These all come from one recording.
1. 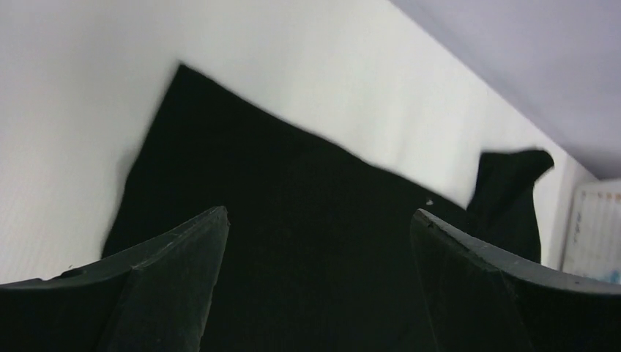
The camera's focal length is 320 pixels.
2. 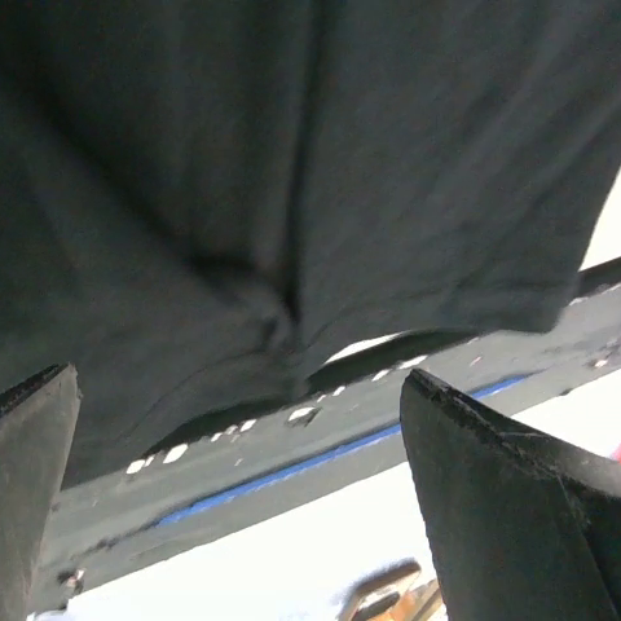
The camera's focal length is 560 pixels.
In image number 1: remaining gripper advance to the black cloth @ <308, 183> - 12.4 cm
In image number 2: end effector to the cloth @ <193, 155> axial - 4.2 cm
